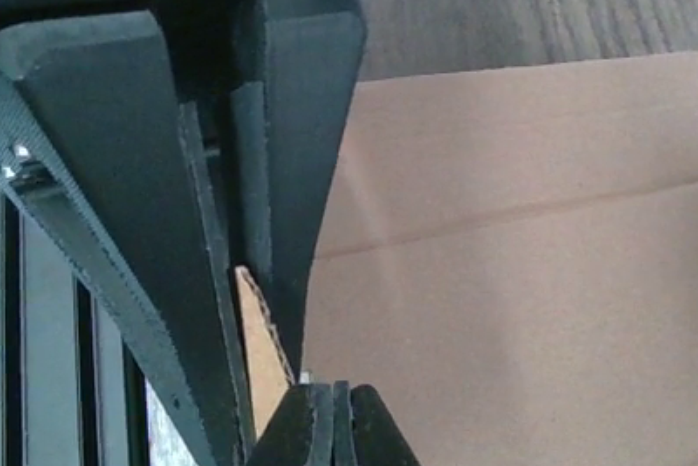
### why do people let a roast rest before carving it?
resting helps the meat hold on to its juices when it's sliced.

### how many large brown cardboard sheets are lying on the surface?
just one

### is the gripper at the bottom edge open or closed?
it looks closed

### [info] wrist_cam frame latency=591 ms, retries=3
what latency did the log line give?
591 ms

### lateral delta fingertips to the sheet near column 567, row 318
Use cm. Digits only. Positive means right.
9.0

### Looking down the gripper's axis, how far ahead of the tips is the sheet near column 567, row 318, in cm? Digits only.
13.8

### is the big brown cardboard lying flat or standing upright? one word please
flat

